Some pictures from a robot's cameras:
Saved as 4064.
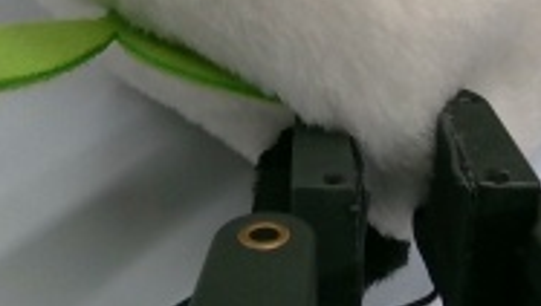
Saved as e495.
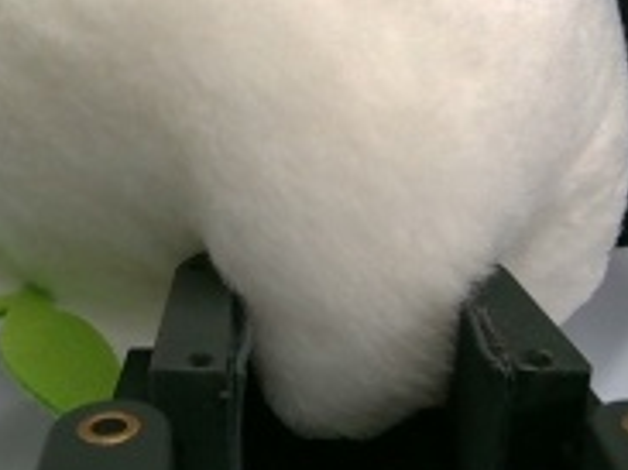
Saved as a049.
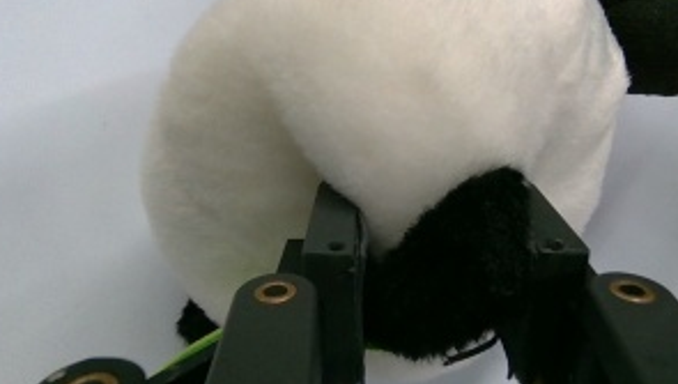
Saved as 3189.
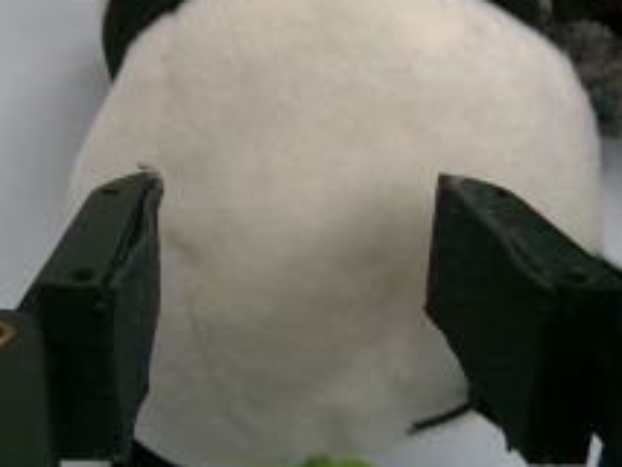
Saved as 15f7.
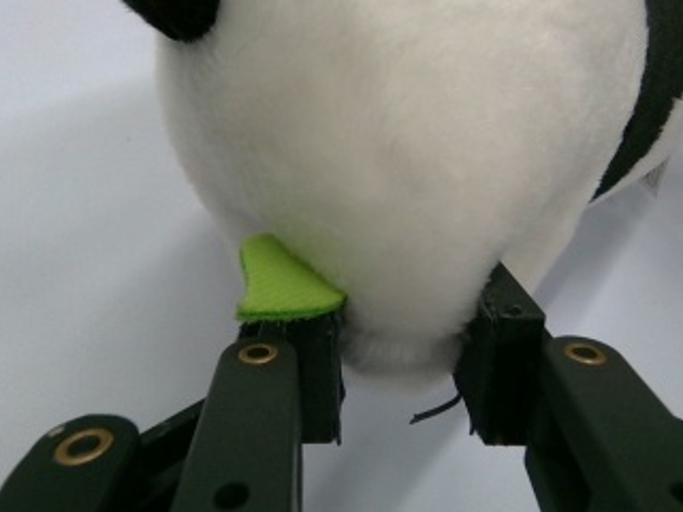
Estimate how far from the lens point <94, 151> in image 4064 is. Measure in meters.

0.145 m

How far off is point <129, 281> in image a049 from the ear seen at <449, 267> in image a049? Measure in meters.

0.121 m

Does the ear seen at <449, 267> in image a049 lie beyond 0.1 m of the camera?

No

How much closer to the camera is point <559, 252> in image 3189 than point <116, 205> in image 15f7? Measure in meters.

0.089 m

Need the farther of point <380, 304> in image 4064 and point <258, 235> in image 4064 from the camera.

Point <380, 304> in image 4064

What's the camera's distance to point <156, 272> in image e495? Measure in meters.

0.105 m

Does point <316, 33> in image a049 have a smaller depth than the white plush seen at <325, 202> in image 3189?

Yes

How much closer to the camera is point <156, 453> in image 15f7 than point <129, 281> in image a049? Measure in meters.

0.103 m

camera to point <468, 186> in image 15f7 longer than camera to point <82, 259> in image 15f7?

No

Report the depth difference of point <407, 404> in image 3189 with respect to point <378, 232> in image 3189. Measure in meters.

0.020 m

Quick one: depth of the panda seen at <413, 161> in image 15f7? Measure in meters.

0.072 m

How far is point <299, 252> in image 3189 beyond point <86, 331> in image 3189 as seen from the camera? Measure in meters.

0.057 m

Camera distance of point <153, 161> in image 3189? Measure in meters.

0.122 m

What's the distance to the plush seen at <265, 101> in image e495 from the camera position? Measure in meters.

0.099 m

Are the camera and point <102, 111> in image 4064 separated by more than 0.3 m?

No

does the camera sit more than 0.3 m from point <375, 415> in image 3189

No

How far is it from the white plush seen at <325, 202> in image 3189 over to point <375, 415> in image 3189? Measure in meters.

0.052 m

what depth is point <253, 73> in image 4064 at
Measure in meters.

0.090 m

